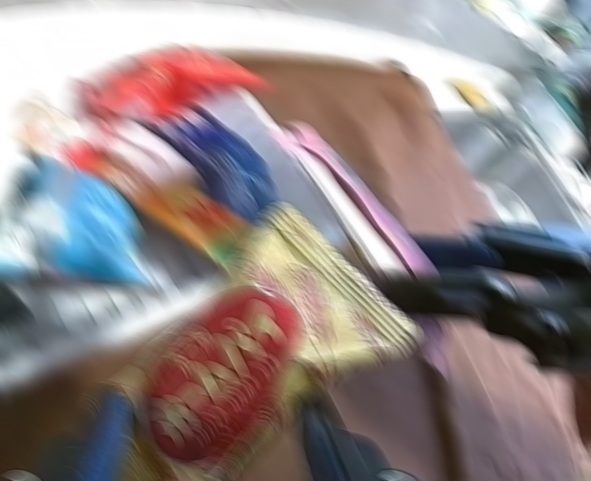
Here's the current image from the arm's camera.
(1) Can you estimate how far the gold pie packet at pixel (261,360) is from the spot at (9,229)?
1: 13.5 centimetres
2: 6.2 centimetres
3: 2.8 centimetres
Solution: 1
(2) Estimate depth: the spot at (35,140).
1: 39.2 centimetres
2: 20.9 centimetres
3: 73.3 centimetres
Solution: 2
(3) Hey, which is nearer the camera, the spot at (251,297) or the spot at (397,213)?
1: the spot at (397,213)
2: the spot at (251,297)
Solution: 2
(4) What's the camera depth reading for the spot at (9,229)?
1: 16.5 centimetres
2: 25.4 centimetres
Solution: 1
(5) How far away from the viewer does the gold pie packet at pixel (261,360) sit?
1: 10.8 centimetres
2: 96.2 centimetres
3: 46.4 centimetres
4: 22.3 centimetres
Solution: 1
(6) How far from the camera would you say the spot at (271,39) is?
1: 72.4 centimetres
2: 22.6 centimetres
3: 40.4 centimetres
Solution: 3
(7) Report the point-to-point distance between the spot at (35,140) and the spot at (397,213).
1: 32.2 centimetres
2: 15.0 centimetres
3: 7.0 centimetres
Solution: 1
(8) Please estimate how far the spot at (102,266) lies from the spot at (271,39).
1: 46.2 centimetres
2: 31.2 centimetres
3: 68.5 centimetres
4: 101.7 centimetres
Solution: 2
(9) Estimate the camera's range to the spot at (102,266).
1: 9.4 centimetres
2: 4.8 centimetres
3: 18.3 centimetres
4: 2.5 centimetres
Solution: 3
